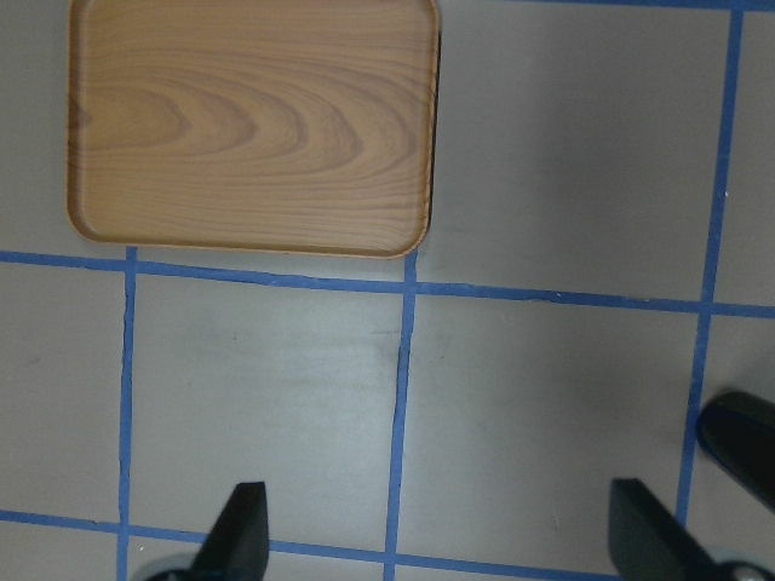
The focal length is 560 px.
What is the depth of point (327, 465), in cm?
48.5
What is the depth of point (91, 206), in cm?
48.0
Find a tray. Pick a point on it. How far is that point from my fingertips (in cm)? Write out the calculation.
Where the fingertips would meet: pixel (434, 493), depth: about 16.0 cm
Tray: pixel (235, 124), depth: about 46.5 cm
Forward = object depth - fingertip depth = 46.5 - 16.0 = 30.5 cm
Right of the fingertips: about -14.3 cm
Down from the fingertips: about -19.6 cm
Total distance = sqrt(forward^2 + right^2 + down^2) = sqrt(30.5^2 + (-14.3)^2 + (-19.6)^2) = 39.0 cm
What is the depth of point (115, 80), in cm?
47.0
